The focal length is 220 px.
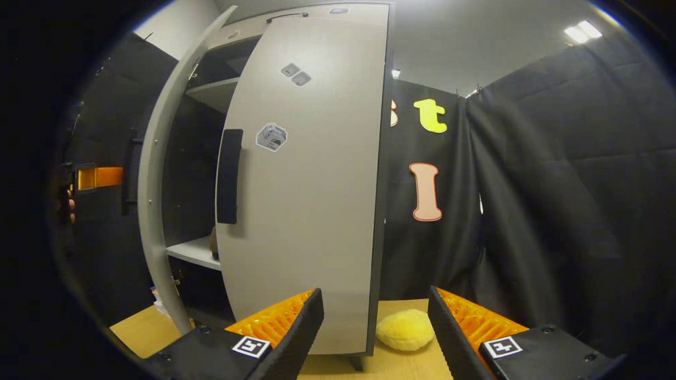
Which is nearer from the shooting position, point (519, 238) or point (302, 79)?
point (302, 79)

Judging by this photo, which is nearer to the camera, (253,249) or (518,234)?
(253,249)

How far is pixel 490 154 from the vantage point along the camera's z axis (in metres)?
0.916

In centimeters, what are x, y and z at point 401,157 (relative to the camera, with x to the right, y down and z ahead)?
(31.6, -19.0, 105.2)

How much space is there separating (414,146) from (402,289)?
0.858 m

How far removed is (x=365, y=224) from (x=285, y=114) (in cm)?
21.3

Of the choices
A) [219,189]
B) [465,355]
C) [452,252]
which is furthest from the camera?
[452,252]

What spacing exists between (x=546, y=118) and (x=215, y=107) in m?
1.222

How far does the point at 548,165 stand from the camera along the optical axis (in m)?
0.532

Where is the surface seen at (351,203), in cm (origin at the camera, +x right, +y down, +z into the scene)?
(1.8, 2.2, 30.3)

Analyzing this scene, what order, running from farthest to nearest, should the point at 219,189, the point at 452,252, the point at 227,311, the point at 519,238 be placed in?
the point at 452,252 > the point at 519,238 > the point at 227,311 > the point at 219,189

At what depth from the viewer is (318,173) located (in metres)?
0.294

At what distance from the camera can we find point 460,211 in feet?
3.293

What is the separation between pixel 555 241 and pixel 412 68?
1.386m

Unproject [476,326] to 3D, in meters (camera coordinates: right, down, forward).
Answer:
(0.065, 0.077, 0.070)

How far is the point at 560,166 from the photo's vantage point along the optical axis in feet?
1.534

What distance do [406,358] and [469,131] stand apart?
4.393ft

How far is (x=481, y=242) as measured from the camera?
922 millimetres

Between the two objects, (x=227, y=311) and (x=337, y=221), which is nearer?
(x=337, y=221)

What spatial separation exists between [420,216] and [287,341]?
1.006 meters

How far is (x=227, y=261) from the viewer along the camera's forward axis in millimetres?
254

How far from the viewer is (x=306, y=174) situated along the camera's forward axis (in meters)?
0.290

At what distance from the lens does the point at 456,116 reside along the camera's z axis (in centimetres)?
116.4
